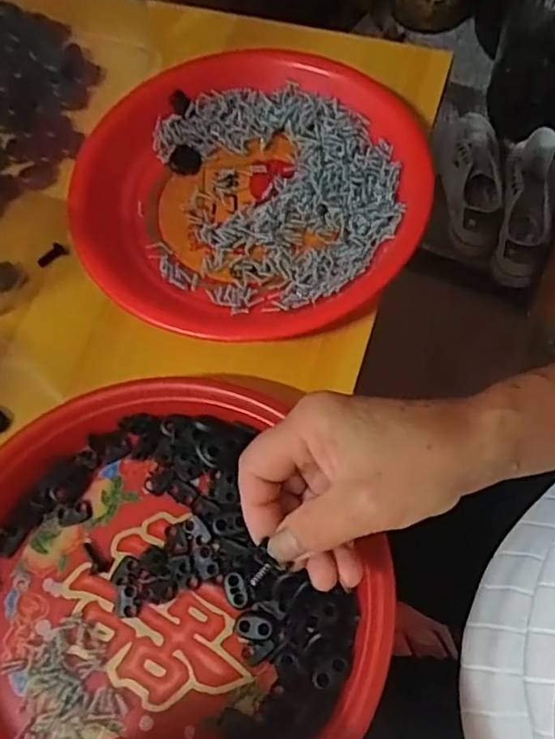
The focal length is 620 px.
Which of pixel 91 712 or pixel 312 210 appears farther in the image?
pixel 312 210

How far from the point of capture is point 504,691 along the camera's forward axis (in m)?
0.294

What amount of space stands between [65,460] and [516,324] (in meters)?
0.863

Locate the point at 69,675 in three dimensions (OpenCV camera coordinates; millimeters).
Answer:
(-107, 159, 315)

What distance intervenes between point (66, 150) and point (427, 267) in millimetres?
653

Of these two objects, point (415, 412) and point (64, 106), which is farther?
point (64, 106)

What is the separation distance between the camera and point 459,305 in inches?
40.95

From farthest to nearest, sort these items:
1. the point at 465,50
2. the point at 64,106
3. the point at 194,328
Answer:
1. the point at 465,50
2. the point at 64,106
3. the point at 194,328

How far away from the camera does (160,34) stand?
52.2cm

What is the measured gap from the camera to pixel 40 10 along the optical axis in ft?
1.745

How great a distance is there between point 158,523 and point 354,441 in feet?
0.490

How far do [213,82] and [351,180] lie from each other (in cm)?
13.1

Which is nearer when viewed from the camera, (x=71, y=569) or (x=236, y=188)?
(x=71, y=569)

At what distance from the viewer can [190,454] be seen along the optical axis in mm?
357

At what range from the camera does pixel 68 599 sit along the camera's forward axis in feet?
1.096

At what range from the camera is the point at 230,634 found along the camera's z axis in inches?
12.41

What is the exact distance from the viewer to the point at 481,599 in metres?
0.342

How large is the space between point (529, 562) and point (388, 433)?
0.477ft

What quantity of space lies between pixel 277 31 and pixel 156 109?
0.129 meters

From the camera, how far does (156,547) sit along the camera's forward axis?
33.9cm

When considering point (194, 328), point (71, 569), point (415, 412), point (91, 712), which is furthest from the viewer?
point (194, 328)

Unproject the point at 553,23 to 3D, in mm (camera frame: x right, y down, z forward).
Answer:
(387, -478, 886)

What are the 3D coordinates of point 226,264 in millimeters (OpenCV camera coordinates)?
(-32, -66, 415)
